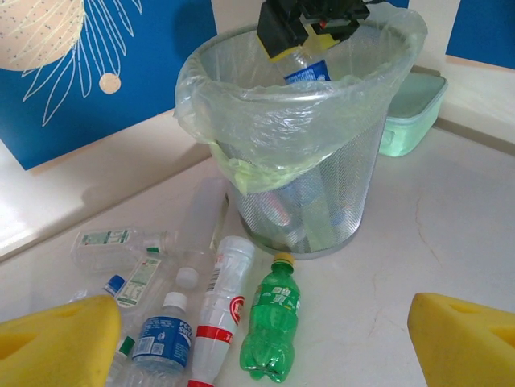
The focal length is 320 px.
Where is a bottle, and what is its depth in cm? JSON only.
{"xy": [267, 354], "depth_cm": 34.5}
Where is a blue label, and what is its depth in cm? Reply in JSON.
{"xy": [165, 336], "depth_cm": 36.2}
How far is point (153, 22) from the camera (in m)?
0.54
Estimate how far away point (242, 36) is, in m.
0.47
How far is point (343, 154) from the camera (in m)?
0.36
